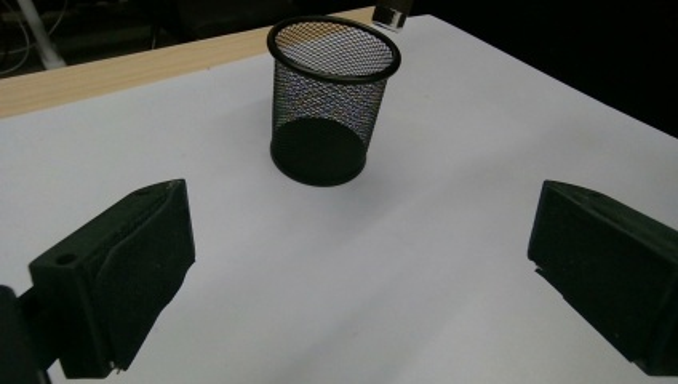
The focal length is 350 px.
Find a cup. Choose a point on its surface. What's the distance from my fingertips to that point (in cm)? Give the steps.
Where the fingertips would meet: pixel (370, 198), depth ≈ 11.2 cm
Cup: pixel (338, 58), depth ≈ 28.0 cm
Forward = object depth - fingertip depth = 28.0 - 11.2 = 16.8 cm
Right of the fingertips ≈ -1.1 cm
Down from the fingertips ≈ -11.0 cm
Straight-line distance = √(forward² + right² + down²) = √(16.8² + (-1.1)² + (-11.0)²) = 20.1 cm
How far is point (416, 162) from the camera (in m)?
0.317
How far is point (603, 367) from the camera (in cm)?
21.5
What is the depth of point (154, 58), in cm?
40.0
